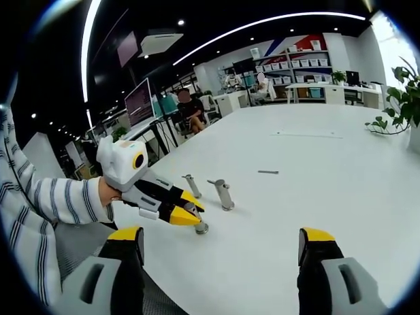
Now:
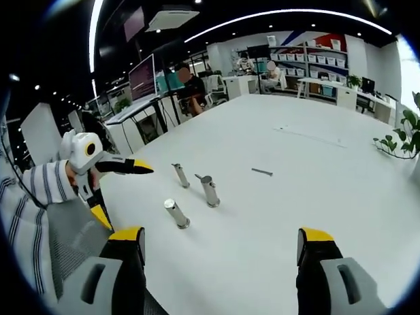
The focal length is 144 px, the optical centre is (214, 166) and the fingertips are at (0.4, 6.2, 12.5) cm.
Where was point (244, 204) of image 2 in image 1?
[257, 202]
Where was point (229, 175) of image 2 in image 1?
[238, 179]
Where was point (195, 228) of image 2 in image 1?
[213, 233]
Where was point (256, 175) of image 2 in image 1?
[263, 176]
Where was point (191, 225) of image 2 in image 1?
[209, 230]
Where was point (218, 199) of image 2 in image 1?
[232, 202]
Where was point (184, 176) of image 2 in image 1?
[195, 187]
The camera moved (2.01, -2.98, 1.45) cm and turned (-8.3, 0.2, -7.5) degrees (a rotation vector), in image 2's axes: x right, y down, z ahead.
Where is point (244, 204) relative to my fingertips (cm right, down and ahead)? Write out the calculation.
Match in image 1: (257, 202)
Lens distortion: small
Corrected for the turn = (257, 202) rotated by (8.3, -0.2, 7.5) degrees = (252, 186)
Disparity in y = 186 - 204 = -18 px
Pixels from centre = 186 - 166 = 20 px
Depth = (focal length * move down - pixels from centre * move ahead) / disparity = (144 * (-2.98) - 20 * 1.45) / (-18) = (-429.12 - 29) / (-18) = -458.12 / (-18) = 25.5 cm
Right of the camera ≈ 5.6 cm
Down from the camera ≈ 7.0 cm
Offset = (right, down, depth) - fingertips = (5.6, 7.0, 25.5) - (0.4, 6.2, 12.5) = (5.2, 0.8, 13.0) cm
Would the fingertips close on that exact spot? no
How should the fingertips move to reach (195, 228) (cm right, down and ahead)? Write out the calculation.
Match in image 1: (213, 233)
Lens distortion: small
Corrected for the turn = (213, 233) rotated by (8.3, -0.2, 7.5) degrees = (206, 208)
Disparity in y = 208 - 228 = -20 px
Pixels from centre = 208 - 166 = 42 px
Depth = (focal length * move down - pixels from centre * move ahead) / disparity = (144 * (-2.98) - 42 * 1.45) / (-20) = (-429.12 - 60.9) / (-20) = -490.02 / (-20) = 24.5 cm
Right of the camera ≈ -3.5 cm
Down from the camera ≈ 11.5 cm
Offset = (right, down, depth) - fingertips = (-3.5, 11.5, 24.5) - (0.4, 6.2, 12.5) = (-3.9, 5.3, 12.0) cm
Would the fingertips close on that exact spot? no
